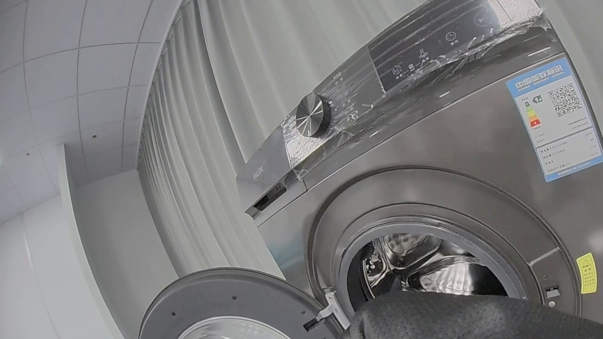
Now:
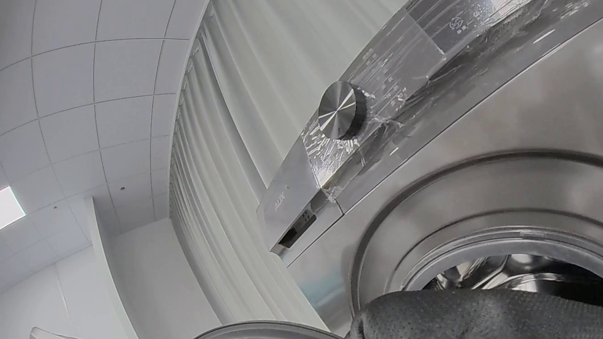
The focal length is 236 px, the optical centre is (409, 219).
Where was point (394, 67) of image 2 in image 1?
[352, 93]
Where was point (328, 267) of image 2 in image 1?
[292, 228]
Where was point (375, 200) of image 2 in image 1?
[330, 183]
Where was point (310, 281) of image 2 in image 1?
[276, 238]
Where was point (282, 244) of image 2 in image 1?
[256, 207]
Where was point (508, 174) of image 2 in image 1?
[419, 179]
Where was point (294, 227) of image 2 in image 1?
[267, 195]
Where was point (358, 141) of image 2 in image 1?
[322, 140]
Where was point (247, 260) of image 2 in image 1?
[214, 217]
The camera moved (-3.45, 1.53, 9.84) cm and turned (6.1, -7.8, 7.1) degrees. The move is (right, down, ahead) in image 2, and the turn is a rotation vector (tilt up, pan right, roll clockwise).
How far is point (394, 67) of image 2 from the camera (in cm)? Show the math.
Match in image 1: (352, 93)
Lens distortion: too large to triangulate
Depth ~ 18.4 cm
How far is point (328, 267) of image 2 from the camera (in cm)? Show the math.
Match in image 1: (292, 228)
Lens distortion: too large to triangulate
Depth ~ 32.3 cm
